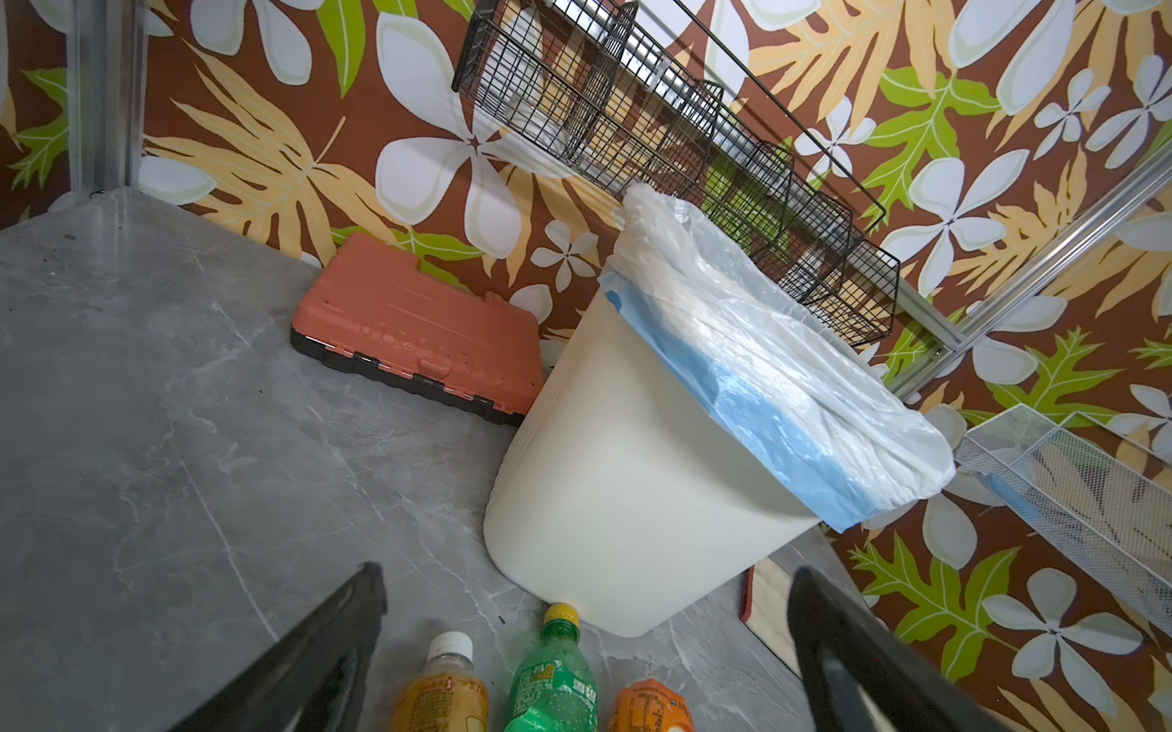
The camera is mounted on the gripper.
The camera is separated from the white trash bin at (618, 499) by 11.3 inches.
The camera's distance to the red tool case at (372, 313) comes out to 16.7 inches.
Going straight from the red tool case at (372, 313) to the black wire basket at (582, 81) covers 13.2 inches.
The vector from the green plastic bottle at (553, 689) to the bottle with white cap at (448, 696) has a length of 2.7 inches.
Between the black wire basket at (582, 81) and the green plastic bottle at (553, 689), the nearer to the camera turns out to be the green plastic bottle.
